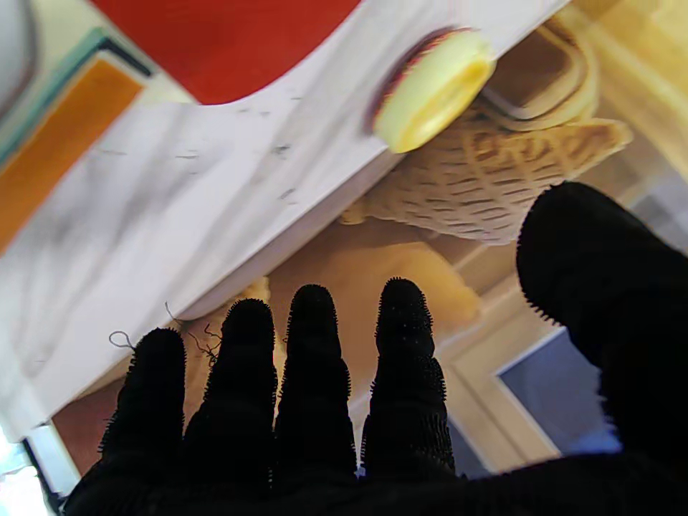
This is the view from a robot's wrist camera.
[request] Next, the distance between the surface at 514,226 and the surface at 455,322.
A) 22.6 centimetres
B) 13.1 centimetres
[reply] B)
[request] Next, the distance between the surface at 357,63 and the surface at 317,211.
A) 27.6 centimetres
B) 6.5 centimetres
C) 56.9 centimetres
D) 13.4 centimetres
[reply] A)
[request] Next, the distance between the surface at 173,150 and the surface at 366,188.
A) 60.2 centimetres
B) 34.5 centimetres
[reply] B)
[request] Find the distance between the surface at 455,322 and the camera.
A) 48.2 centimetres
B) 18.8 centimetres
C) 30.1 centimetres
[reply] A)
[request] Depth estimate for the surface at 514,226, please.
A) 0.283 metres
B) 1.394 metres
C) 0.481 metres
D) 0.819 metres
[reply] C)
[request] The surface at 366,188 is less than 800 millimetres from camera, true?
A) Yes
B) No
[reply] A)
